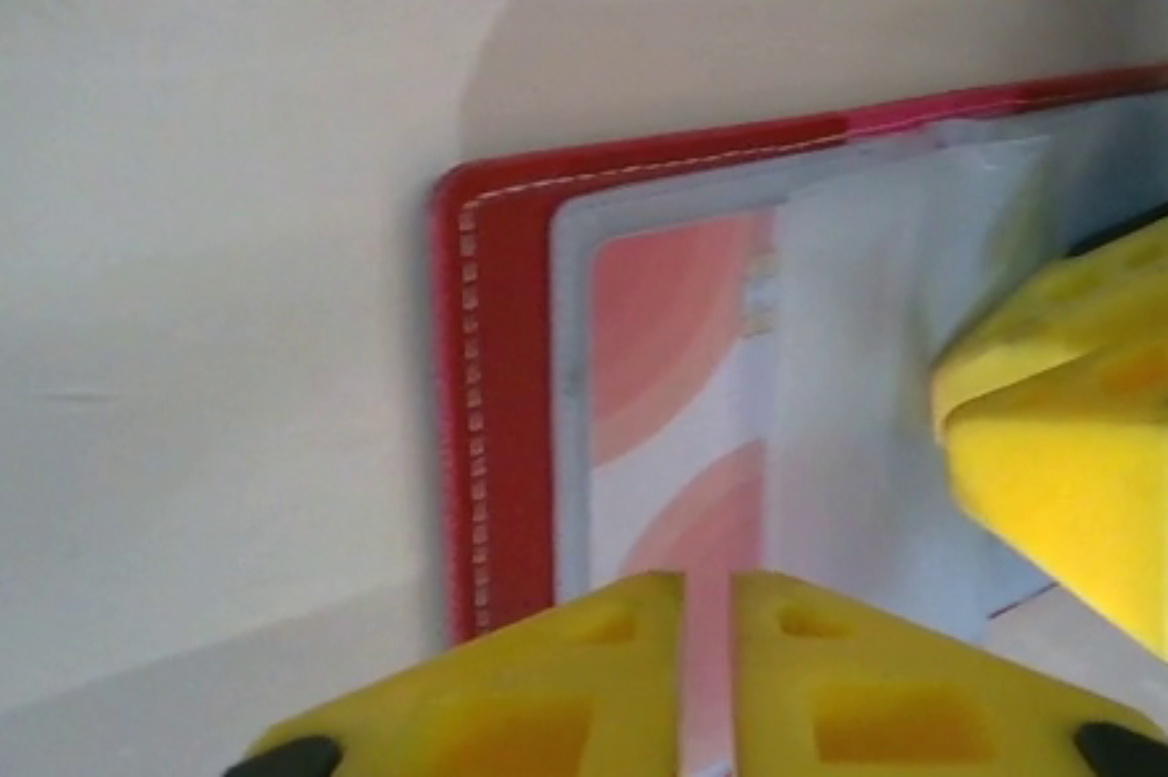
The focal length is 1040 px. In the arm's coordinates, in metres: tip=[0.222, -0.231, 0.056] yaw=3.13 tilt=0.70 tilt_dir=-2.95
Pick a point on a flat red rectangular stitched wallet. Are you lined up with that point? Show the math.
Flat red rectangular stitched wallet: at (492, 397)
Where the gripper would land if lowered straight down: (520, 473)
Error right in the picture ≈ -0.003 m
Error up in the picture ≈ 0.011 m
Picture right, in the arm's axes = (cos(yaw), sin(yaw)) = (cos(3.13), sin(3.13)) = (-1.000, 0.012)
Picture up, in the arm's axes = (-sin(yaw), cos(yaw)) = (-0.012, -1.000)
Move = error right × picture right + error up × picture up = -0.003 × (-1.000, 0.012) + 0.011 × (-0.012, -1.000) = (0.003, -0.011) m
New position = tip + move = (0.222, -0.231) + (0.003, -0.011) = (0.225, -0.242) m
Distance to move = √(0.003² + (-0.011)²) = 0.011 m
Lined up (within 0.02 m)? 0.011 < 0.02, so yes
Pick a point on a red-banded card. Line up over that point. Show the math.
Red-banded card: at (669, 371)
Where the gripper would land if lowered straight down: (520, 473)
Error right in the picture ≈ 0.021 m
Error up in the picture ≈ 0.006 m
Picture right, in the arm's axes = (cos(yaw), sin(yaw)) = (cos(3.13), sin(3.13)) = (-1.000, 0.012)
Picture up, in the arm's axes = (-sin(yaw), cos(yaw)) = (-0.012, -1.000)
Move = error right × picture right + error up × picture up = 0.021 × (-1.000, 0.012) + 0.006 × (-0.012, -1.000) = (-0.021, -0.006) m
New position = tip + move = (0.222, -0.231) + (-0.021, -0.006) = (0.201, -0.237) m
Distance to move = √((-0.021)² + (-0.006)²) = 0.022 m
Already lined up (within 0.02 m)? 0.022 ≥ 0.02, so no
